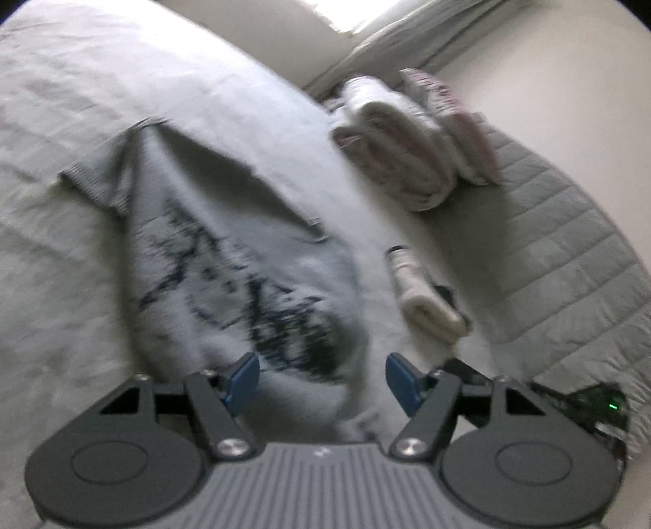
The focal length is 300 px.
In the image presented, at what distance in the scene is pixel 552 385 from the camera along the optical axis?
23.66 inches

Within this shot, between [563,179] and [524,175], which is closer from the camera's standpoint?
[563,179]

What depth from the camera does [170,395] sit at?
8.3cm

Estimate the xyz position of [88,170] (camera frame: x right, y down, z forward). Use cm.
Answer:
(-20.9, -10.5, 20.0)

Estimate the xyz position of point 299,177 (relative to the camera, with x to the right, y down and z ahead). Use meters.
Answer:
(-0.040, -0.201, 0.536)

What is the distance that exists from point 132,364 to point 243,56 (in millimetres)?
1270

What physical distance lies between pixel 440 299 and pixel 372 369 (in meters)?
0.289

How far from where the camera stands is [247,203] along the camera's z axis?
0.348 metres

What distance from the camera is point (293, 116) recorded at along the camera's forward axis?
794mm

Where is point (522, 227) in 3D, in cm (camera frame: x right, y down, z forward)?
(69.9, -20.6, 87.6)

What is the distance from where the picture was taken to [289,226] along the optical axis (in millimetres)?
391

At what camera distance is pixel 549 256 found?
769mm

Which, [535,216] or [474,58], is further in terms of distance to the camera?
[474,58]

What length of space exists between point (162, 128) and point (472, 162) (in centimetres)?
107.3

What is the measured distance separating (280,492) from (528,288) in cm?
96.8

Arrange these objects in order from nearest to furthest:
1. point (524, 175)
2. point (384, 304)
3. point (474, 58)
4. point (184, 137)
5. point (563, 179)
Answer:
point (184, 137) < point (384, 304) < point (563, 179) < point (524, 175) < point (474, 58)

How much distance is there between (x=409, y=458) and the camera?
2.19 inches

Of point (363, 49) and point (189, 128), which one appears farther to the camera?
point (363, 49)

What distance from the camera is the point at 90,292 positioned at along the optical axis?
0.533 ft

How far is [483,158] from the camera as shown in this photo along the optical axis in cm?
93.7

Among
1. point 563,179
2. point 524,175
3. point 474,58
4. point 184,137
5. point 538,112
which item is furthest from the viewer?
point 474,58

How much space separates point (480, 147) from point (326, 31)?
1.609m

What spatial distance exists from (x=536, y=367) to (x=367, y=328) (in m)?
0.610
